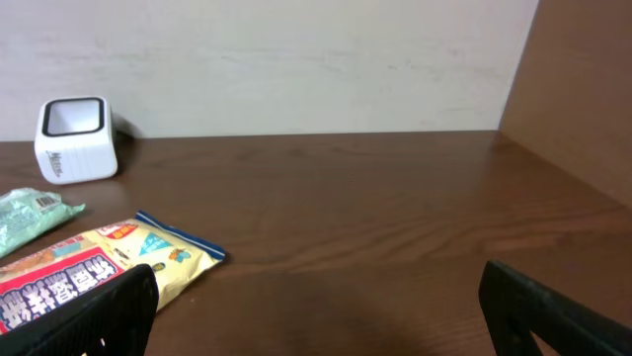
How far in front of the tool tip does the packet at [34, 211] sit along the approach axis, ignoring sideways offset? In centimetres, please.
22.3 centimetres
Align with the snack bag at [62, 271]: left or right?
left
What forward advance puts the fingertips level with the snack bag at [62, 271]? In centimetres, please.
12.9 centimetres
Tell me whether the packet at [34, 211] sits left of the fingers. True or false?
true
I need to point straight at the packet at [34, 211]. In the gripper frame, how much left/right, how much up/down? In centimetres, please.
30.4 centimetres left, 10.6 centimetres down
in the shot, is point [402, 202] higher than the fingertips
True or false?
true
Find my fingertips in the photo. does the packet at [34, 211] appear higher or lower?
higher
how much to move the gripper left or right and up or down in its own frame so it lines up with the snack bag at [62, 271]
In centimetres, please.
20.4 centimetres left, 10.6 centimetres down
